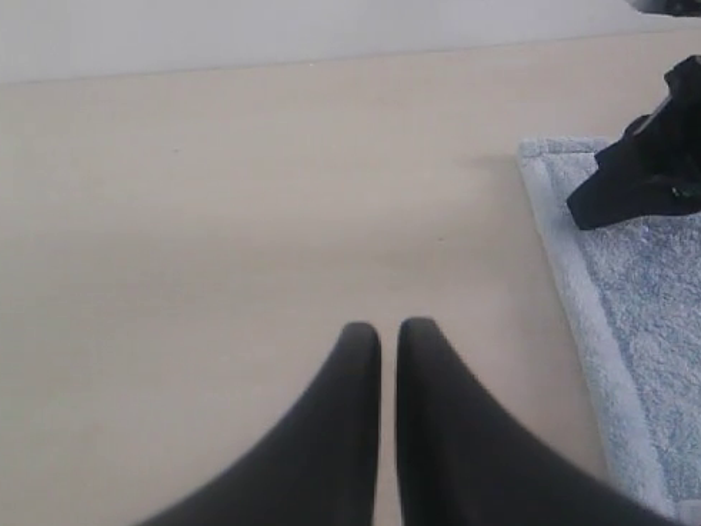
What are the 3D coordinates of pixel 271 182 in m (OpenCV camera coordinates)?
(-0.057, -0.059, 0.509)

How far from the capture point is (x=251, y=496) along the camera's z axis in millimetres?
67

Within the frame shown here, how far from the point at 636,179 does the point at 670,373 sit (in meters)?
0.11

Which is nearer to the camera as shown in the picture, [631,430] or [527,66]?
[631,430]

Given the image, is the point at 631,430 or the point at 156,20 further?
the point at 156,20

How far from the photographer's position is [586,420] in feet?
1.05

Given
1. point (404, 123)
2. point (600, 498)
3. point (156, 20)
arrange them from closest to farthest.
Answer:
point (600, 498) < point (404, 123) < point (156, 20)

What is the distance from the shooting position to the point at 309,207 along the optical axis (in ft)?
1.57

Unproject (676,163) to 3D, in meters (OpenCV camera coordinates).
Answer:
(0.167, -0.051, 0.352)

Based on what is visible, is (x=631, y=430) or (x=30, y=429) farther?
(x=30, y=429)

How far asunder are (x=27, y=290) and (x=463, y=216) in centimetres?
27.6

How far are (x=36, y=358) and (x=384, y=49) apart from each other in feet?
1.35

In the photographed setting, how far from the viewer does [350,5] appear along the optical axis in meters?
0.63

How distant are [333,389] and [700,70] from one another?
32.4 centimetres

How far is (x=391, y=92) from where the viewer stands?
23.71 inches

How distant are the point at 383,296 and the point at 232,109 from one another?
28.7 cm

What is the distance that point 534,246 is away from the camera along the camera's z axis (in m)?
0.42

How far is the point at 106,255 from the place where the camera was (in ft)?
1.54

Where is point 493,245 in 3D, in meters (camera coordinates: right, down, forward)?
(0.087, -0.011, 0.424)

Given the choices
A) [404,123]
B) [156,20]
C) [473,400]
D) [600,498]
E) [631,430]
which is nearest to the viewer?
[600,498]

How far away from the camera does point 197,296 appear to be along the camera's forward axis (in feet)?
1.40

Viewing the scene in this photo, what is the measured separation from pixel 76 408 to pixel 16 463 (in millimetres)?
35

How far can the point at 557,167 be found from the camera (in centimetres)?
47.2
